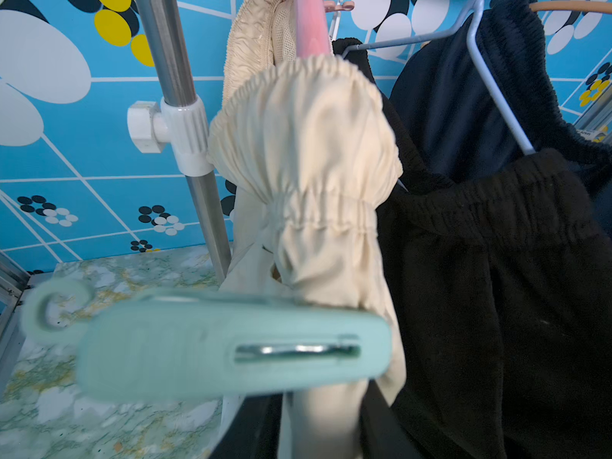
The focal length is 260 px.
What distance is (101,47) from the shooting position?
0.286 m

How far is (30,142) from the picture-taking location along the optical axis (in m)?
0.342

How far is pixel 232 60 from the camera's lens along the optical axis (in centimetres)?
22.7

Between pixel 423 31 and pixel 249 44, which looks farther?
pixel 423 31

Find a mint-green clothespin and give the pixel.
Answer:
(231, 345)

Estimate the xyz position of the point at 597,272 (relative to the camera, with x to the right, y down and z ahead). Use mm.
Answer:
(137, 19, 120)

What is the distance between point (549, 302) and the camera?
138 mm

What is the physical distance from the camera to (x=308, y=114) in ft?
0.227

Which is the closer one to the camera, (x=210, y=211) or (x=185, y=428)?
(x=210, y=211)

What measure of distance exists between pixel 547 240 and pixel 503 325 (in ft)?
0.172

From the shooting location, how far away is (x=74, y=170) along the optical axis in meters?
0.385

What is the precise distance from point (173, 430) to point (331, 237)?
467 millimetres

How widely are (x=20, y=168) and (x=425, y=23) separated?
606mm

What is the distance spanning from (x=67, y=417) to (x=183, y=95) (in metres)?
0.483

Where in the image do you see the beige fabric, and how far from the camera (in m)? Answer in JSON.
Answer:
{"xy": [325, 190], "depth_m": 0.070}

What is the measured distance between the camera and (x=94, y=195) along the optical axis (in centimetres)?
42.4

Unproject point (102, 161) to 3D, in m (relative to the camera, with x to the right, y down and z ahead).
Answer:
(-0.306, -0.097, 0.386)

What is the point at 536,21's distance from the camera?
0.688 feet

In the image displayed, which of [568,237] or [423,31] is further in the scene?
[423,31]
